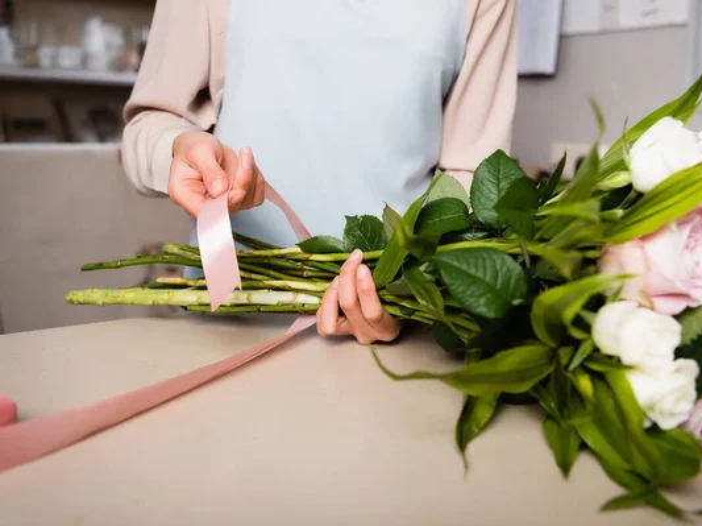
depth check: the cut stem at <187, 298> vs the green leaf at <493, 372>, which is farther cut stem
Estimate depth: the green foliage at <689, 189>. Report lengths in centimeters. 63.0
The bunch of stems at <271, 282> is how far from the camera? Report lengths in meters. 0.903
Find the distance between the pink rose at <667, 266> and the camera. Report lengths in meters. 0.625
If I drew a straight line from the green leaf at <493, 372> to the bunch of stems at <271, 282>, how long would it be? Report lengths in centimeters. 33.6
